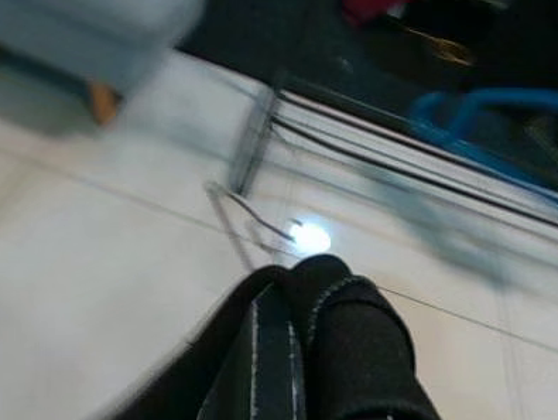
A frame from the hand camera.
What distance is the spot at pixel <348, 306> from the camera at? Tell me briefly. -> That's 3.3 inches.
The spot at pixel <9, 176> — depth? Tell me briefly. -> I'd say 38.3 inches.
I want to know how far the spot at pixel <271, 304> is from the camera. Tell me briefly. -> The depth is 3.4 inches.
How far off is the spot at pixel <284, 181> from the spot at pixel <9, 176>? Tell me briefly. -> Just about 21.5 inches.
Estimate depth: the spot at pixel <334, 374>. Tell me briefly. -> 2.8 inches or so.
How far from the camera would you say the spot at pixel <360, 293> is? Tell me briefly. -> About 3.4 inches from the camera.
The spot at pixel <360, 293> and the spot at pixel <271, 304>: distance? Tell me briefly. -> Best guess: 0.5 inches.
